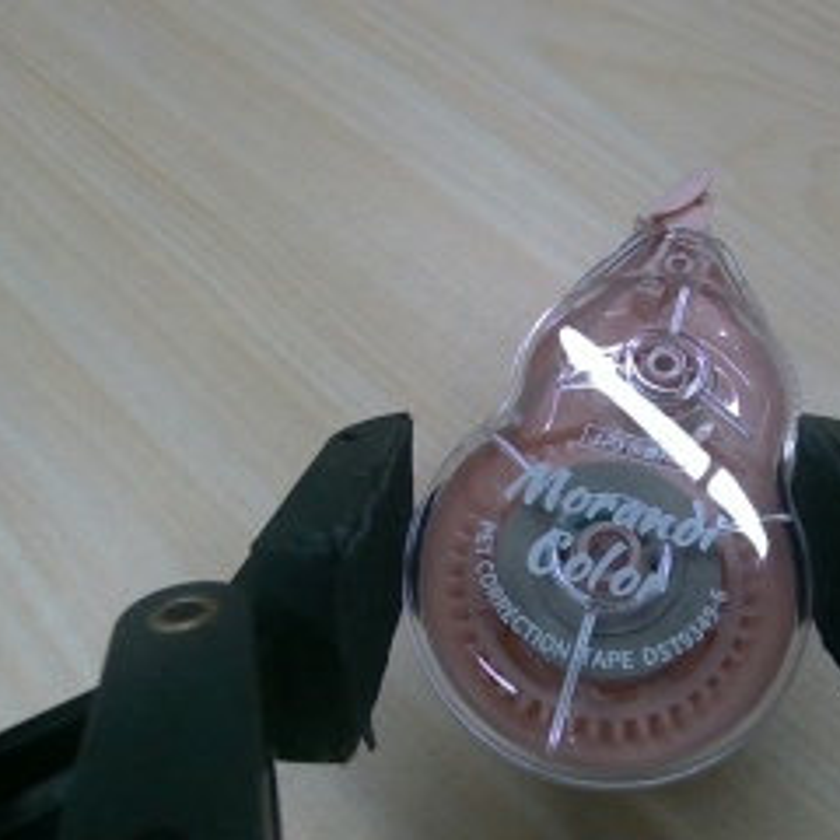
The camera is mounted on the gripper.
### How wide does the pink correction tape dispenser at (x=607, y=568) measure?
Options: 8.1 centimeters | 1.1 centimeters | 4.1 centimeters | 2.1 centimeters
4.1 centimeters

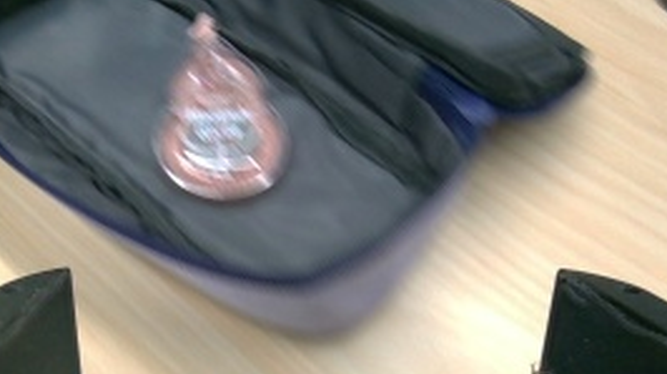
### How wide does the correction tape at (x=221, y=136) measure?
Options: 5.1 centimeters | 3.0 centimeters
5.1 centimeters

